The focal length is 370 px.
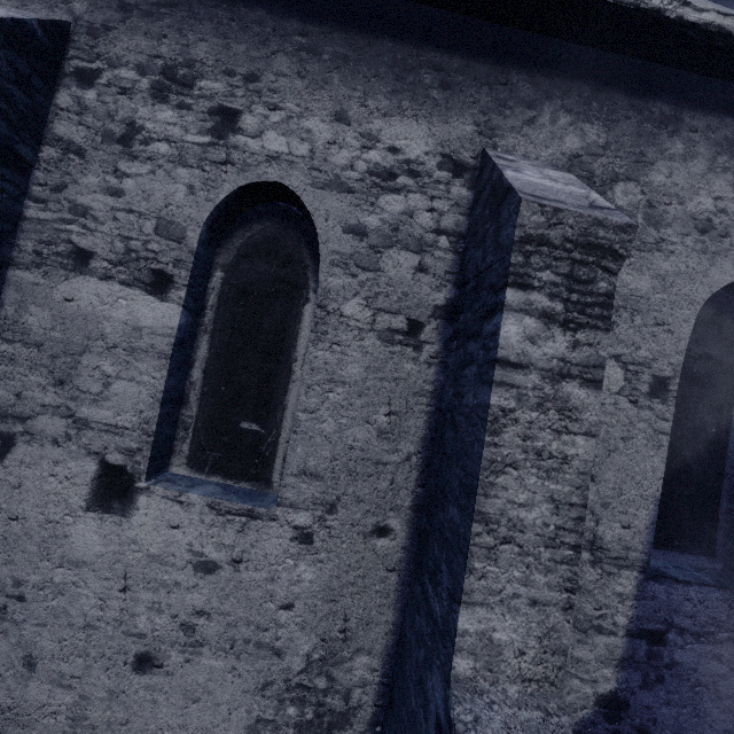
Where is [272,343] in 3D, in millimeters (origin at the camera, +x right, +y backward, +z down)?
(-884, -3430, -220)

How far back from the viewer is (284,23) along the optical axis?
317 cm

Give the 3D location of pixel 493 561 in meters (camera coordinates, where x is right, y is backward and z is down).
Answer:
(0.68, -1.96, 1.04)

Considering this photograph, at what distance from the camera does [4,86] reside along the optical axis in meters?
2.66

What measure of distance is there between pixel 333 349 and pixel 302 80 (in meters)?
2.33

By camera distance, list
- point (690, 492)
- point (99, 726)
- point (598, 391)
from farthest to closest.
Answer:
point (690, 492)
point (99, 726)
point (598, 391)

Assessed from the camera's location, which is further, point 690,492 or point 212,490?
point 690,492

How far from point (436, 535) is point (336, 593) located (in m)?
1.09

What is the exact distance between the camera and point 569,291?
210cm

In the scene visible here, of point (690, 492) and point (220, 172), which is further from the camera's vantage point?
point (690, 492)

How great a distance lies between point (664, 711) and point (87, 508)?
16.6 ft

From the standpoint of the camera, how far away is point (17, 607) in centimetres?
287

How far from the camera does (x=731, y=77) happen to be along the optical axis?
10.8 feet

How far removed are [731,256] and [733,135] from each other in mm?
1111

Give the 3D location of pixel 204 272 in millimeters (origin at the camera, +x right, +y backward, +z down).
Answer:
(-1460, -3301, -851)

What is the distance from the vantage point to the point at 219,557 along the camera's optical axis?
296 cm

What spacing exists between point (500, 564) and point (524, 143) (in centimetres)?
335

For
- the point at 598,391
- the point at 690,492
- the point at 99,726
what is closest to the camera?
the point at 598,391

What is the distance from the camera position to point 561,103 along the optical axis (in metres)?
3.26

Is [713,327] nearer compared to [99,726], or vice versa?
[99,726]

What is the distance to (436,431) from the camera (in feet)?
9.98

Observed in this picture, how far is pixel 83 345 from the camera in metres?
2.97

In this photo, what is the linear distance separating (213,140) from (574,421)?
3461mm
